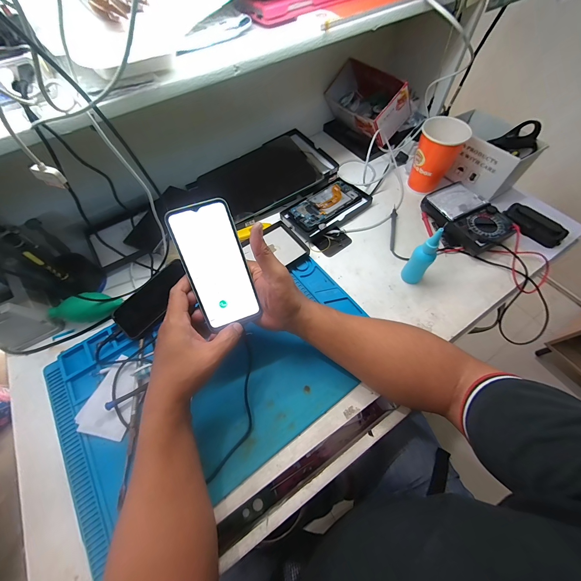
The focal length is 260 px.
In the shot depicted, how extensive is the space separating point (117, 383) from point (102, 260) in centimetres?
24.6

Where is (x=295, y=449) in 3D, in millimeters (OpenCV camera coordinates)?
(7, 219, 356)

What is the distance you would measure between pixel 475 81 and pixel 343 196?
118.2 centimetres

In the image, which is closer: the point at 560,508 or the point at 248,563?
the point at 560,508

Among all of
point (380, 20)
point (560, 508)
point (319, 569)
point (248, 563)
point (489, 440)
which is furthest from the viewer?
point (248, 563)

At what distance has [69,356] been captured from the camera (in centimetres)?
42.0

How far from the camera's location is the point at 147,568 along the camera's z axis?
9.44 inches

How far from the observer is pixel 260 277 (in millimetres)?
332

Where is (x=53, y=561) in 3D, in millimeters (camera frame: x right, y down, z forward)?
(-285, 325, 311)

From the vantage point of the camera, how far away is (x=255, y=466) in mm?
347

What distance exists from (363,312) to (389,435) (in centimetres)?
24.7

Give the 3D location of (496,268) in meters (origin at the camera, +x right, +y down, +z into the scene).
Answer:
(0.380, -0.041, 0.478)

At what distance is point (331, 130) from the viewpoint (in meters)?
0.706

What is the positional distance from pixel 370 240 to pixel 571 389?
120.2 centimetres

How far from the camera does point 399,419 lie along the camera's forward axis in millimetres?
384

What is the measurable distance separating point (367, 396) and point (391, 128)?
0.590m

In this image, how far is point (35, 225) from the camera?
0.402m

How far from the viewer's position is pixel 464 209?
1.638ft

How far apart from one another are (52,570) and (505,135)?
101.5 centimetres

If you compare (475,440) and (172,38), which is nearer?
(475,440)

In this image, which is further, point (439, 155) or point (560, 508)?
point (439, 155)

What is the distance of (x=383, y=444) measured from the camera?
1.613 ft

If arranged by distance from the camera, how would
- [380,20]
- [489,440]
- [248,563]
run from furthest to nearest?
[248,563]
[380,20]
[489,440]
